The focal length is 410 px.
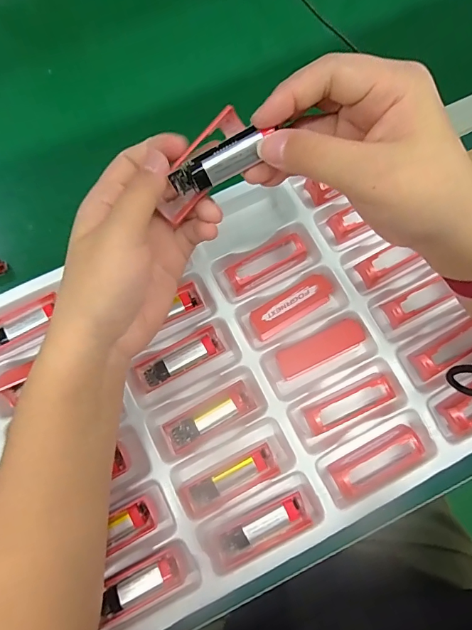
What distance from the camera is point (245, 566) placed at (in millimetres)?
327

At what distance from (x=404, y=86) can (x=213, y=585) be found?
35.7 cm

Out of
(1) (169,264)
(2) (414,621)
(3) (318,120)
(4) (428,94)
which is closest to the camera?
(4) (428,94)

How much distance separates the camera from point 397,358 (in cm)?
36.8

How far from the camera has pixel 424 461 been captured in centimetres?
35.2

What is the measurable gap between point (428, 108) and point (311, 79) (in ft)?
0.198

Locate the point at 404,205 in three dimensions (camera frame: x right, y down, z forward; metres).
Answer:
(0.086, -0.056, 0.212)

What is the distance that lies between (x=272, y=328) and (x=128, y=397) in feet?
0.465

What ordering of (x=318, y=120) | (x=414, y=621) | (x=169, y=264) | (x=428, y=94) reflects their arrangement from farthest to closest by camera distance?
(x=414, y=621), (x=169, y=264), (x=318, y=120), (x=428, y=94)

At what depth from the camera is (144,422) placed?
355 mm

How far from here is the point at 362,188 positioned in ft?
0.693

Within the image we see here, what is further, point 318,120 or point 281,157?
point 318,120

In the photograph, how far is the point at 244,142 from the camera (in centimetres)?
23.6

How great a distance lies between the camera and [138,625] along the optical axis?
0.320m

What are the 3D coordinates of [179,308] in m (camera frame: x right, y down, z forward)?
(-0.053, -0.006, 0.386)

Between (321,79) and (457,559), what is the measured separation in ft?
1.678

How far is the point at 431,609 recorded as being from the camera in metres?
0.321

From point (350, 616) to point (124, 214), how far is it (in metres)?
0.394

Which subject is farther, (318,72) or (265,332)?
(265,332)

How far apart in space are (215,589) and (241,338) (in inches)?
7.85

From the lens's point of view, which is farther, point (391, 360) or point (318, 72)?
point (391, 360)

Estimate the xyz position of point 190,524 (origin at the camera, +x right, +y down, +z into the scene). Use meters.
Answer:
(-0.037, 0.168, 0.334)

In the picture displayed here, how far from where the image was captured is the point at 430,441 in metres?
0.354
